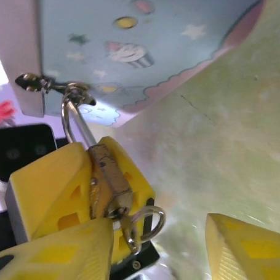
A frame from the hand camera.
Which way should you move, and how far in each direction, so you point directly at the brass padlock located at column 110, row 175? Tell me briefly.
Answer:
Roughly 18 mm left and 21 mm up.
